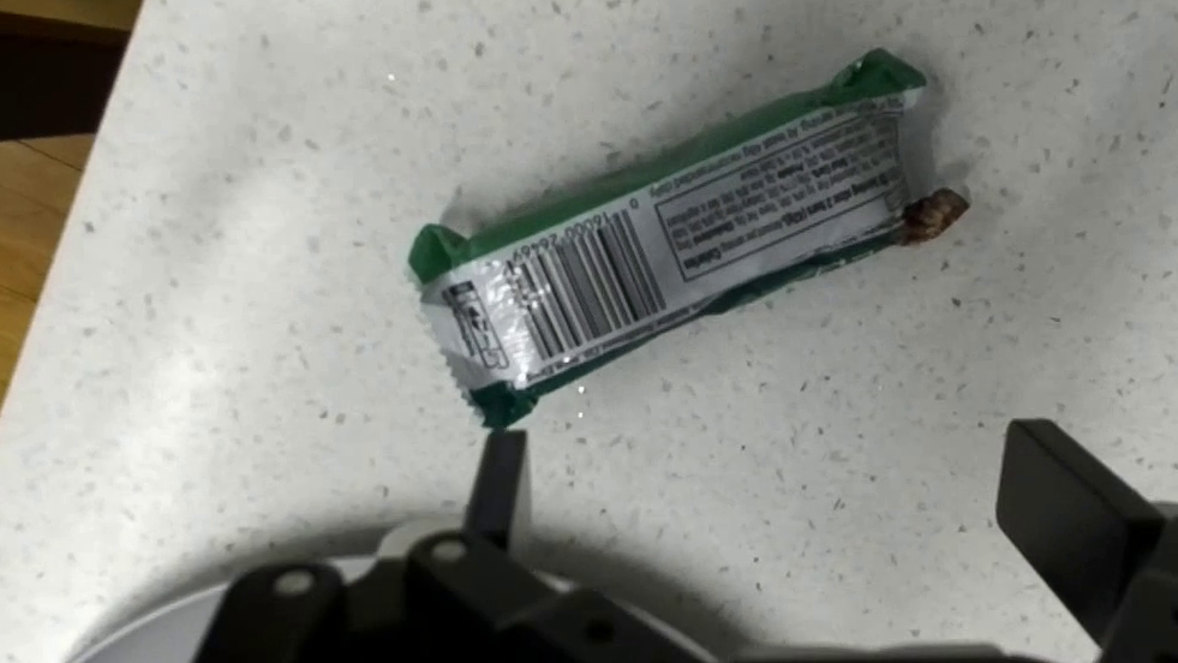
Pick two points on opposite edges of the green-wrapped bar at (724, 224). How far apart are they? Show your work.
Physical size ≈ 12.3 cm
Edge pixels: (433, 339), (905, 154)
Size in pixels = √((905 - 433)² + (339 - 154)²) = 507 px
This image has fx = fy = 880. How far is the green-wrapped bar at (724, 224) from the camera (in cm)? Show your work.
Distance from the camera = focal length · physical size / size in pixels = 880 · 12.3 / 507 = 21.3 cm
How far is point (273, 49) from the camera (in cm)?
20.6
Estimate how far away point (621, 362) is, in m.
0.235
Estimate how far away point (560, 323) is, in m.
0.203
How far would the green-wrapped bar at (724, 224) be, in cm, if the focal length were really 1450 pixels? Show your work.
Distance from the camera = focal length · physical size / size in pixels = 1450 · 12.3 / 507 = 35.2 cm
